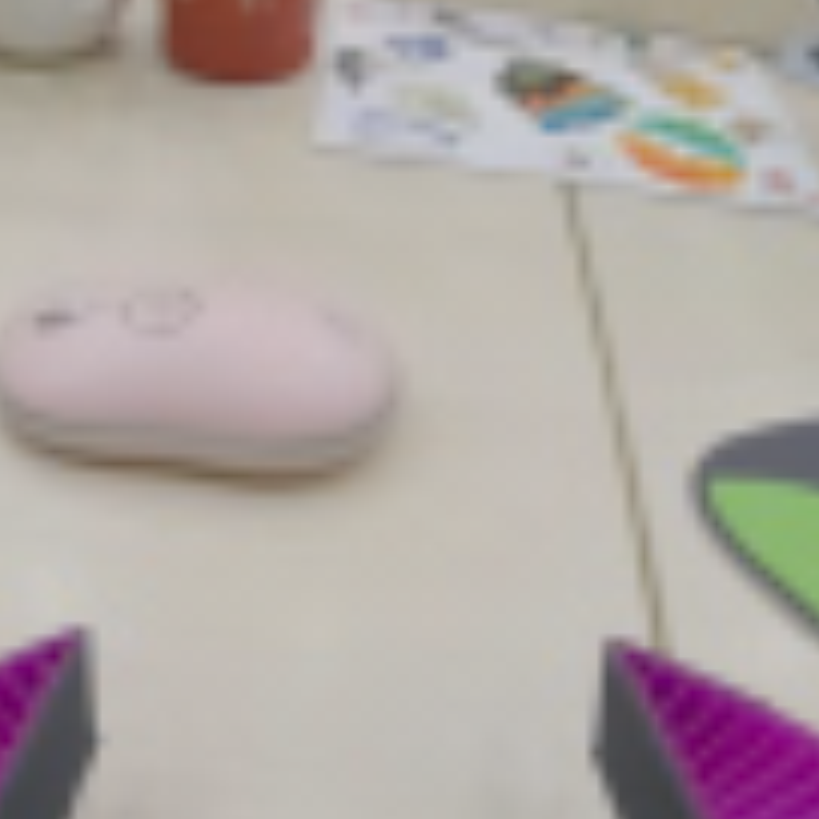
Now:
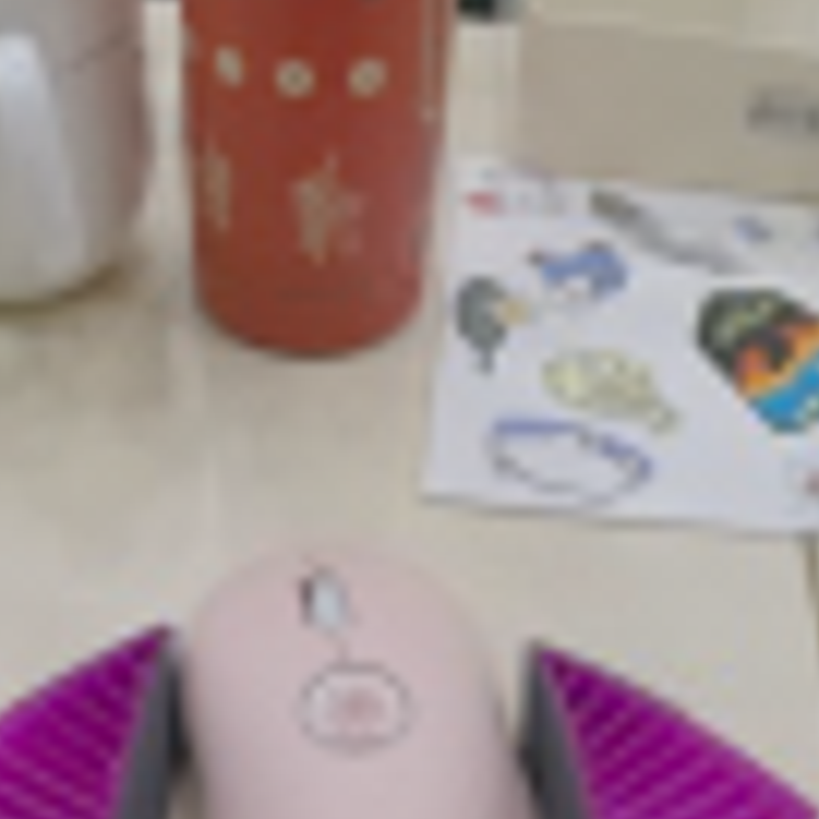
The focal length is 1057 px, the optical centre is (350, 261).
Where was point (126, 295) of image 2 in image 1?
[116, 57]
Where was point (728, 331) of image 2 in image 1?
[520, 81]
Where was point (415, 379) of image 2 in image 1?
[307, 98]
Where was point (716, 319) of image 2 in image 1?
[512, 75]
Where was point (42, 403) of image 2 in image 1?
[66, 108]
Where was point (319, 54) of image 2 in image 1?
out of view
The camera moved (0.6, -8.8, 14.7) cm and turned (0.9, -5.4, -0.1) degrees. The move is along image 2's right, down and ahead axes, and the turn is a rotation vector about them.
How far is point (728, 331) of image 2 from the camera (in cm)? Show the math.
In image 1: (520, 81)
Lens distortion: too large to triangulate
Estimated depth ~ 28.6 cm
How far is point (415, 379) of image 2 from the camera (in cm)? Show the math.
In image 1: (307, 98)
Lens distortion: small
Without the rotation = (307, 98) rotated by (-0.9, 5.4, 0.1) degrees = (407, 115)
Disparity in y = 115 - 379 = -264 px
Pixels from centre = 115 - 261 = -146 px
Depth = (focal length * move down - pixels from centre * move ahead) / disparity = (1057 * (-8.8) - (-146) * 14.7) / (-264) = (-9301.6 - (-2146.2)) / (-264) = -7155.4 / (-264) = 27.1 cm
